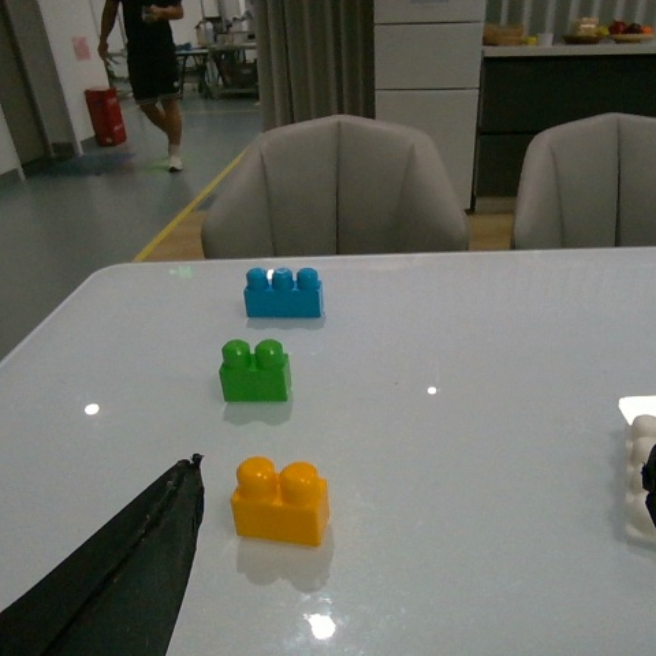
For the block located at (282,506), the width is 7 cm.
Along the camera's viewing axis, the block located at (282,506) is 38 cm out.
